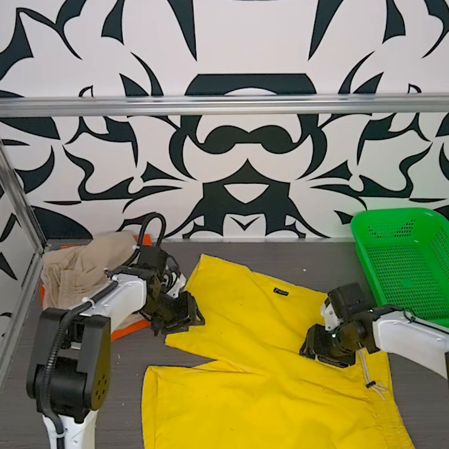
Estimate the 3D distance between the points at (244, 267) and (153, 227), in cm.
30.1
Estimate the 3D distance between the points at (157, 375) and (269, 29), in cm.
74.8
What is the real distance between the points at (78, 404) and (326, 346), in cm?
50.7
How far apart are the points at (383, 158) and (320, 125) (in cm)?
19.6
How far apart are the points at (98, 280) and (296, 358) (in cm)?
51.9
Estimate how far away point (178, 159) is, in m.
1.087
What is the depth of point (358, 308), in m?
0.793
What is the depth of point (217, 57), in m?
0.900
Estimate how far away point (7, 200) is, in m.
1.128
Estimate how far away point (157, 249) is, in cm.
87.1
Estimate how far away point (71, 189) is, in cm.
114.7
